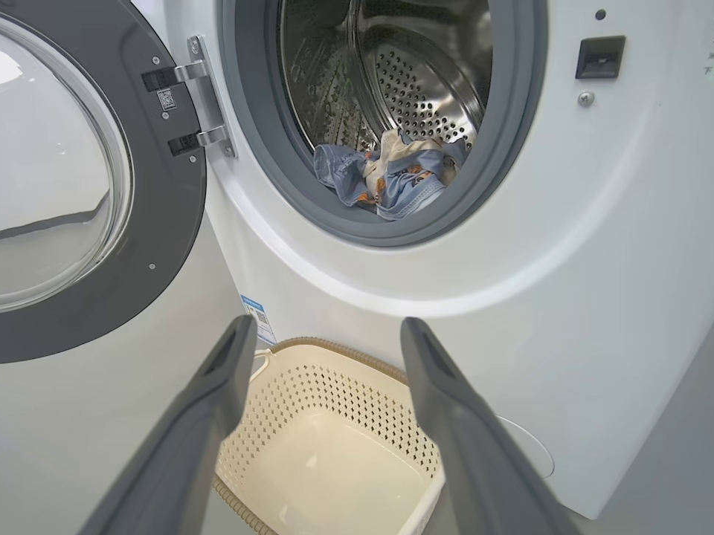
estimated depth of the drum at x=429, y=82 - 58.4 centimeters
depth reading for pixel x=344, y=374 - 49.1 centimeters
pixel x=229, y=222 depth estimate - 51.6 centimeters
camera range to pixel x=60, y=105 - 31.4 centimeters
3D dist the drum at x=429, y=82 to pixel x=615, y=341 - 47.1 centimeters
pixel x=589, y=107 z distance from camera - 22.1 centimeters
